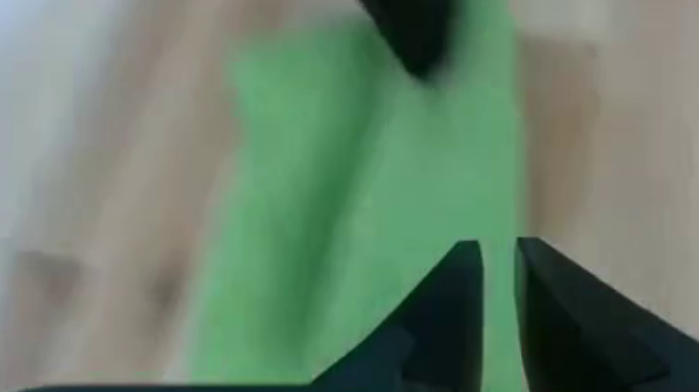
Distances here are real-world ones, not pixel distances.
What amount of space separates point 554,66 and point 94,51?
230 millimetres

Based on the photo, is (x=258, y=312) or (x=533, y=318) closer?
(x=533, y=318)

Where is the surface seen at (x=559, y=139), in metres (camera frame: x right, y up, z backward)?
(0.083, 0.022, -0.229)

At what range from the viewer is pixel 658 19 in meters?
0.232

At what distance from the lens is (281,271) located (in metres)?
0.239

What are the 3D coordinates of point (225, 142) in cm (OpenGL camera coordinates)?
(-5.4, 2.4, -27.7)

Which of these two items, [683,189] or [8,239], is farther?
[8,239]

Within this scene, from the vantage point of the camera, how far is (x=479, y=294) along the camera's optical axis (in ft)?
0.279

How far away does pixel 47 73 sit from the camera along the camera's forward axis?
1.079 ft

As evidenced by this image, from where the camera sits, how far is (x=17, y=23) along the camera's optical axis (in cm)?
35.3

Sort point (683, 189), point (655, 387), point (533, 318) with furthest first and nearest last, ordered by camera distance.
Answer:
1. point (683, 189)
2. point (533, 318)
3. point (655, 387)

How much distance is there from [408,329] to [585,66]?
0.654ft

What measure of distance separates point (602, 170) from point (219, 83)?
0.177 m

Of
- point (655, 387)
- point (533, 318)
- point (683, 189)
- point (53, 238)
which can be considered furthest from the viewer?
point (53, 238)

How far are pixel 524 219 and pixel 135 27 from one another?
0.733 ft

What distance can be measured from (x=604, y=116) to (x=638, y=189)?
33 mm

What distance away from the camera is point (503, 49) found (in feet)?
0.803

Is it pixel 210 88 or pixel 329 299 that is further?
pixel 210 88

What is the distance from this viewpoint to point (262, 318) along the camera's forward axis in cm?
23.4

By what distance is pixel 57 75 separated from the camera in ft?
1.070

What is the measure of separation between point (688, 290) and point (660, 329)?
0.152 metres

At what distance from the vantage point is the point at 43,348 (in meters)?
0.266

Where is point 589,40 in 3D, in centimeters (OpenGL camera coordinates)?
(10.0, 6.5, -23.9)
